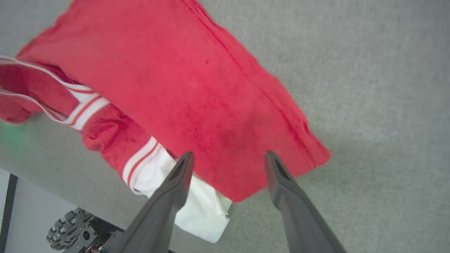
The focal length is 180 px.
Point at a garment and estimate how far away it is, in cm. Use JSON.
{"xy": [146, 50], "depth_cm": 17.5}
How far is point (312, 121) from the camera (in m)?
0.156
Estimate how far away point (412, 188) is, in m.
0.136
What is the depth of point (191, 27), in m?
0.172
